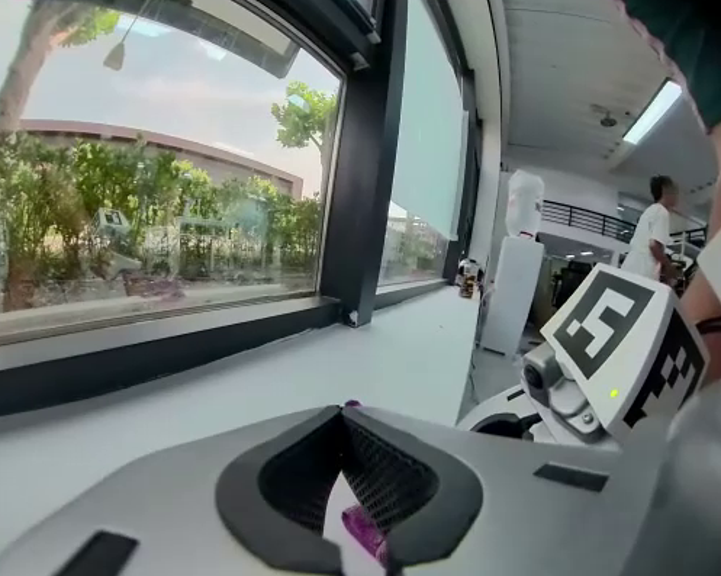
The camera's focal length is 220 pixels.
(1) Given pixel (392,238) and the dark vertical mullion @ (359,151), return the one farther from the camera. Use a full sentence.
Solution: Of pixel (392,238) and the dark vertical mullion @ (359,151), the one farther from the camera is pixel (392,238).
(2) Which object, pixel (406,347) or pixel (441,406), has more distance to the camera? Use a full sentence.
Solution: When pixel (406,347) and pixel (441,406) are compared by camera distance, the farther is pixel (406,347).
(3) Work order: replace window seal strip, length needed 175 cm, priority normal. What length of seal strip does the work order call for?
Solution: 175 cm
(4) What's the distance from my viewpoint to pixel (240,332)? Report lengths in centimetres. Use a full sentence.
Solution: Pixel (240,332) lies at roughly 27.6 centimetres from the camera.
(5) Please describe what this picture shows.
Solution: A gripper with black fingertips is held over a white ledge beside large windows that look out on green bushes, with a person in white standing in the room behind.
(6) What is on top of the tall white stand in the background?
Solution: A large, clear water jug is on top of the stand.
(7) How far into the scene is pixel (213,328), counting from the camera? Report lengths in centimetres. Use a full sentence.
Solution: The z-distance from the camera to pixel (213,328) is 24.1 centimetres.
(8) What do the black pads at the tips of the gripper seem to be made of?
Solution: Rubber or soft plastic
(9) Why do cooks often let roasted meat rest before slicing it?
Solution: Resting helps the meat keep more of its juices when it is cut.
